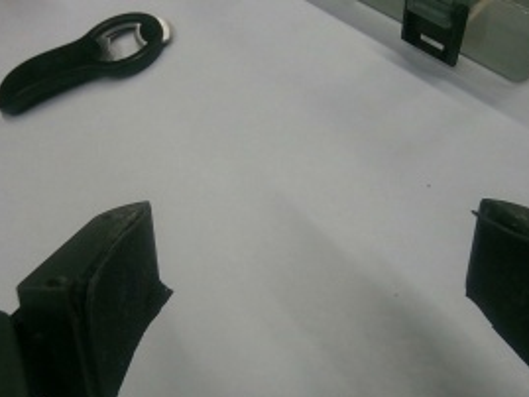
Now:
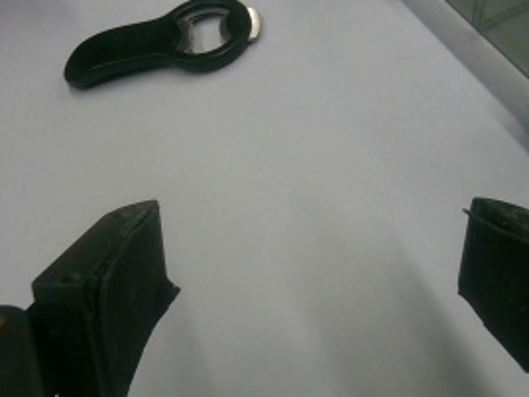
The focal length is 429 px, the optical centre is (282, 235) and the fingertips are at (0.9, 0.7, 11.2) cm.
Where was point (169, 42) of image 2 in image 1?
[92, 56]
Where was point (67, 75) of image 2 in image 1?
out of view
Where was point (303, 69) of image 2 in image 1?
[216, 55]
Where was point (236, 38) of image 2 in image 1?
[151, 42]
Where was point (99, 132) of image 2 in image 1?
[41, 145]
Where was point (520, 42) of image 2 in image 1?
out of view
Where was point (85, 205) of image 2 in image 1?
[46, 220]
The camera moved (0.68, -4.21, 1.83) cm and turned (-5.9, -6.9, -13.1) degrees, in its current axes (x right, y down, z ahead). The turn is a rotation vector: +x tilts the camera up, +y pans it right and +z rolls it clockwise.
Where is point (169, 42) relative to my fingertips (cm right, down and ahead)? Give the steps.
Match in image 1: (92, 56)
Lens distortion: small
With the camera's turn undone = (92, 56) rotated by (5.9, 6.9, 13.1) degrees = (192, -24)
Shift in y = -24 - 42 = -66 px
Pixels from centre = -24 - 235 = -259 px
Depth = (focal length * move down - pixels from centre * move ahead) / shift = (429 * (-4.21) - (-259) * 1.83) / (-66) = (-1806.09 - (-473.97)) / (-66) = -1332.12 / (-66) = 20.2 cm
Right of the camera = (x - centre x) * depth / focal length = (169 - 282) * 20.2 / 429 = -5.3 cm
Down from the camera = (y - centre y) * depth / focal length = (42 - 235) * 20.2 / 429 = -9.1 cm
From the fingertips = (right, down, depth) - fingertips = (-5.3, -9.1, 20.2) - (0.9, 0.7, 11.2) = (-6.2, -9.8, 9.0) cm
Would closing now pinch that exact spot? no
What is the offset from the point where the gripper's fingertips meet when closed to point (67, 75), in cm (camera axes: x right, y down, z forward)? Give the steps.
Match in image 1: out of view, so can't triangulate
Depth ≈ 20.8 cm
Right of the camera = (x - centre x) * depth / focal length = (67 - 282) * 20.8 / 429 = -10.4 cm
Down from the camera = (y - centre y) * depth / focal length = (75 - 235) * 20.8 / 429 = -7.8 cm
From the fingertips = (right, down, depth) - fingertips = (-10.4, -7.8, 20.8) - (0.9, 0.7, 11.2) = (-11.3, -8.5, 9.6) cm
Would closing now pinch that exact spot? no
